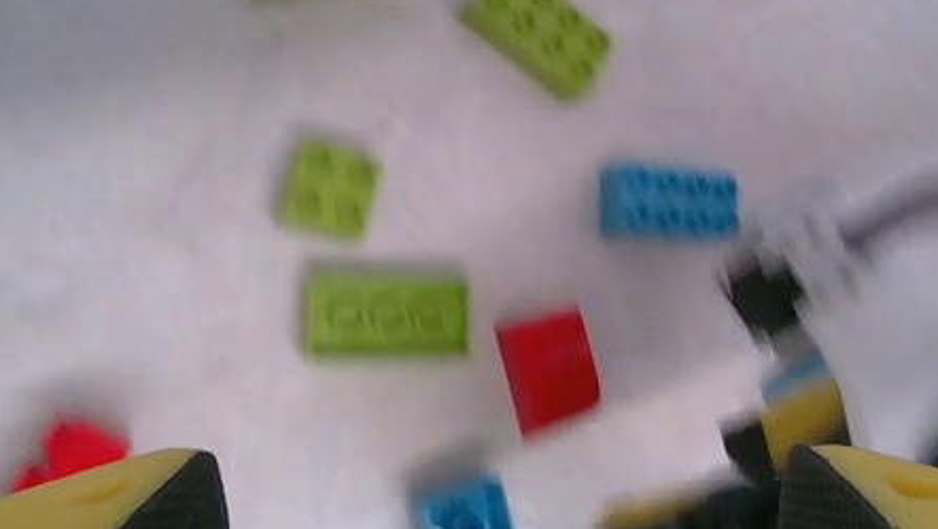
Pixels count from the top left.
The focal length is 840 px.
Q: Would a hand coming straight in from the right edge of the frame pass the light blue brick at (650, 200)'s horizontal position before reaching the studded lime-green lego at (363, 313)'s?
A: yes
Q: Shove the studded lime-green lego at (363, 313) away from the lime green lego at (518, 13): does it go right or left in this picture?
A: left
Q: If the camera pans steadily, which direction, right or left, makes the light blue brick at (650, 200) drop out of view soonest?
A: left
